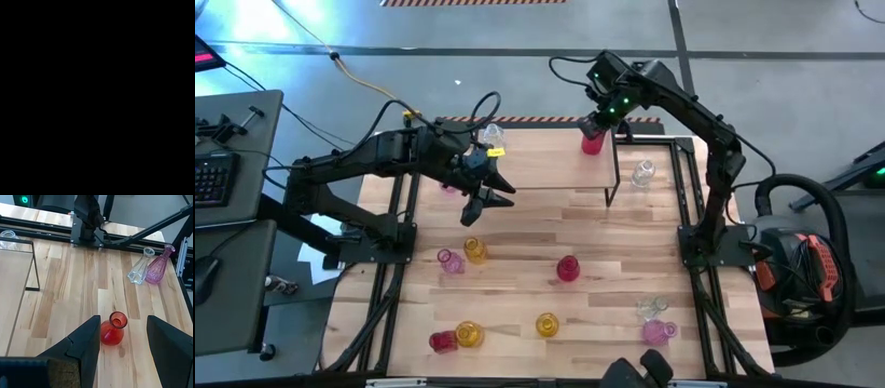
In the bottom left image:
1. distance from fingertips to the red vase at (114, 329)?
approximately 31.5 cm
